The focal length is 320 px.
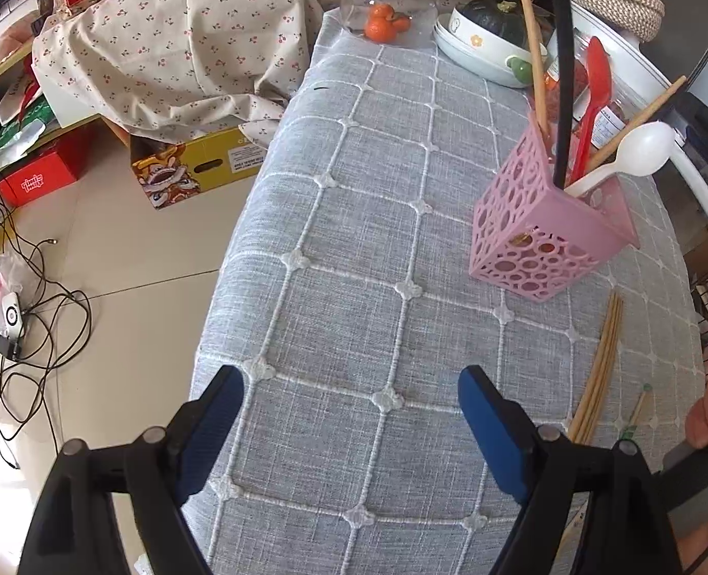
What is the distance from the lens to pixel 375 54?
0.31 metres

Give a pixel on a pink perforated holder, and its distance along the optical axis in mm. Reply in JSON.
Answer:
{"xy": [543, 242], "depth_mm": 155}

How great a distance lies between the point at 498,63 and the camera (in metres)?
0.29

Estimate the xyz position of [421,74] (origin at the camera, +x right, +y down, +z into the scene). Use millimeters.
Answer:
(80, -251, 304)

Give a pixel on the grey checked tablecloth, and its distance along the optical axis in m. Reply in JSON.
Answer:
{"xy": [389, 252], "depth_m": 0.205}

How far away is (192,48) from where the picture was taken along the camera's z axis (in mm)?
317

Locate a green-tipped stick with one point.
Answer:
[637,411]

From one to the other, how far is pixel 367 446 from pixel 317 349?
0.06 meters

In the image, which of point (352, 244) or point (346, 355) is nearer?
point (346, 355)

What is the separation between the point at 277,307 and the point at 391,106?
22.1cm

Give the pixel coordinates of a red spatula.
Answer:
(594, 83)

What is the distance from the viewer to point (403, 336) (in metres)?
0.18

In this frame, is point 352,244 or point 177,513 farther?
point 352,244

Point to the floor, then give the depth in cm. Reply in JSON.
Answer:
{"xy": [108, 272], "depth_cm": 46.9}

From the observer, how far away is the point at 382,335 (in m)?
0.18

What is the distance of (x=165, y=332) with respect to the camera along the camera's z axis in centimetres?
45.6

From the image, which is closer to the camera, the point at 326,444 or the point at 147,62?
the point at 326,444

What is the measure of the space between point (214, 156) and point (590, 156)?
0.56 meters

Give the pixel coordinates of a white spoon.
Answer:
[635, 152]

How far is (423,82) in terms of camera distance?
0.980 feet

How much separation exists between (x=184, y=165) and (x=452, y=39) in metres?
0.48

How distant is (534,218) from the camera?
0.14m

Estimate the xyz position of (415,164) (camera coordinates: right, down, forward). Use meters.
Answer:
(0.051, -0.100, 0.240)
